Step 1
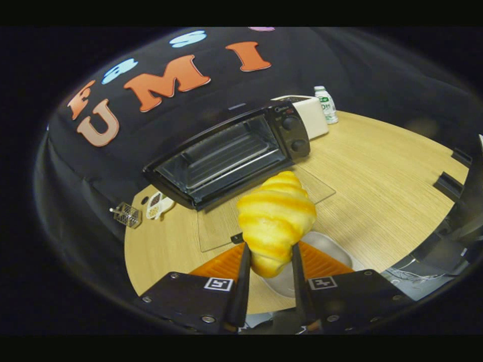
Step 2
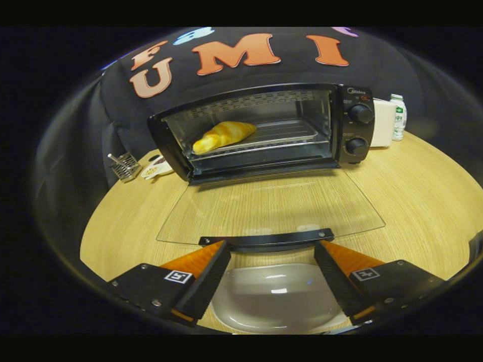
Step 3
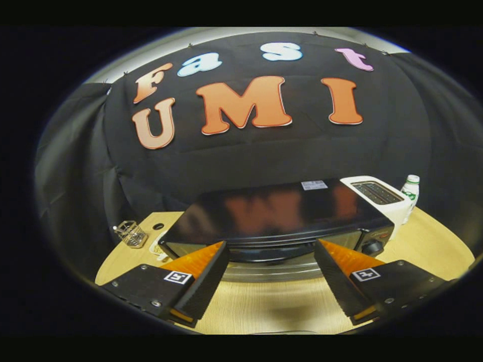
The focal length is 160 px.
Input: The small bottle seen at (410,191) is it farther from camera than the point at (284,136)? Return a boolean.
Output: False
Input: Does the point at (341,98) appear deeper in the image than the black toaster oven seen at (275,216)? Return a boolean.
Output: True
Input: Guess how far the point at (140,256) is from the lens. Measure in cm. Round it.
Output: 47
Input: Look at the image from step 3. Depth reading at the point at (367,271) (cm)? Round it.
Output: 6
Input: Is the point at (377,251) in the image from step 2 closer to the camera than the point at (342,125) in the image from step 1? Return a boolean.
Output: True
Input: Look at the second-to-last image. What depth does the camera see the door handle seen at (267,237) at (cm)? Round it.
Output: 18
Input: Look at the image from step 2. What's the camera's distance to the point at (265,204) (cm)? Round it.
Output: 26
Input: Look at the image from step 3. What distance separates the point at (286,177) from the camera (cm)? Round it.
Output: 79
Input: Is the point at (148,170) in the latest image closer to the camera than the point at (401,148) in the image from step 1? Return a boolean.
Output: False
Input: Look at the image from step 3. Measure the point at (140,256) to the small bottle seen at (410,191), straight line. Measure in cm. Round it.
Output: 94
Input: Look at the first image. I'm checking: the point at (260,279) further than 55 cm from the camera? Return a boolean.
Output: False
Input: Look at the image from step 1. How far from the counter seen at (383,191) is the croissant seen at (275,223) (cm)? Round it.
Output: 27
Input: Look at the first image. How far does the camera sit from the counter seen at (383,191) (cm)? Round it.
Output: 23
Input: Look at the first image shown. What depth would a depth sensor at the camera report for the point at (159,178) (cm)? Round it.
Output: 34
